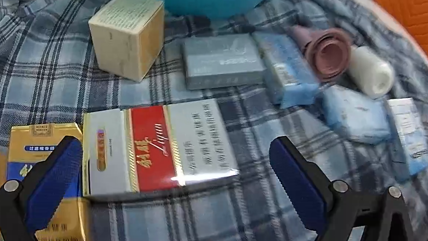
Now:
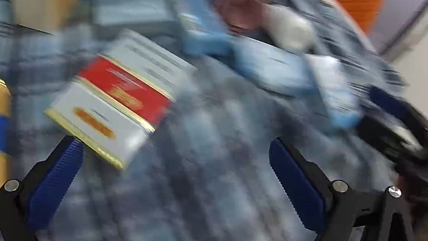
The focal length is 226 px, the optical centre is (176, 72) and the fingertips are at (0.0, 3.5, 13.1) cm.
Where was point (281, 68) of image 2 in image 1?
[364, 117]
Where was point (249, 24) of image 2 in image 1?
[336, 71]
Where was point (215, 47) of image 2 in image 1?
[306, 98]
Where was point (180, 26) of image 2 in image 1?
[271, 76]
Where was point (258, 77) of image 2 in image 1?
[344, 128]
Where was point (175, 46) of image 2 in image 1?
[267, 97]
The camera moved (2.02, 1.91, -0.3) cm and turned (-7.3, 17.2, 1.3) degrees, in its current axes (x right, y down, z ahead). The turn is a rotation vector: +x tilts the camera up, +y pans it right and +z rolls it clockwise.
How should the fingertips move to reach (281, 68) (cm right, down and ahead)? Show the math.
In image 1: (364, 117)
Lens distortion: too large to triangulate
Depth by eye ≈ 19.9 cm
Right of the camera ≈ 10.0 cm
Down from the camera ≈ -0.4 cm
Offset = (right, down, depth) - fingertips = (10.0, -0.4, 19.9) - (0.0, 3.5, 13.1) = (10.0, -3.9, 6.8) cm
Between the fingers? no
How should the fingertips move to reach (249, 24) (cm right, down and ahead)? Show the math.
In image 1: (336, 71)
Lens distortion: too large to triangulate
Depth by eye ≈ 23.1 cm
Right of the camera ≈ 7.9 cm
Down from the camera ≈ -5.2 cm
Offset = (right, down, depth) - fingertips = (7.9, -5.2, 23.1) - (0.0, 3.5, 13.1) = (7.9, -8.7, 10.0) cm
Between the fingers? no
